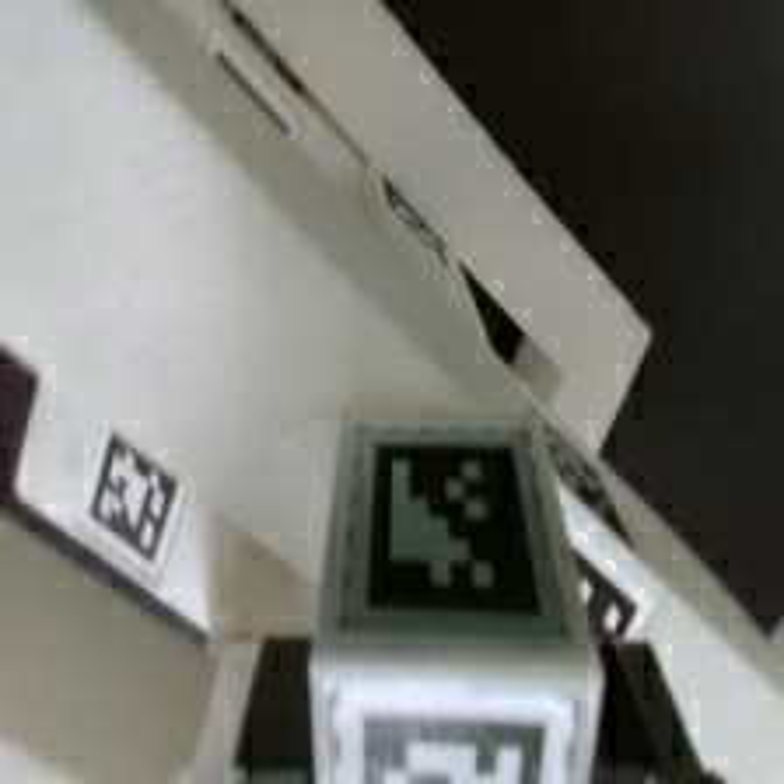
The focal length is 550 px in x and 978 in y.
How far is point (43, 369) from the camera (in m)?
0.084
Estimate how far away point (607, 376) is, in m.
0.173
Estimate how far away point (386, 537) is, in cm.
7.0
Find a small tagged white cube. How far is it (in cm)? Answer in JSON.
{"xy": [453, 645], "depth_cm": 6.0}
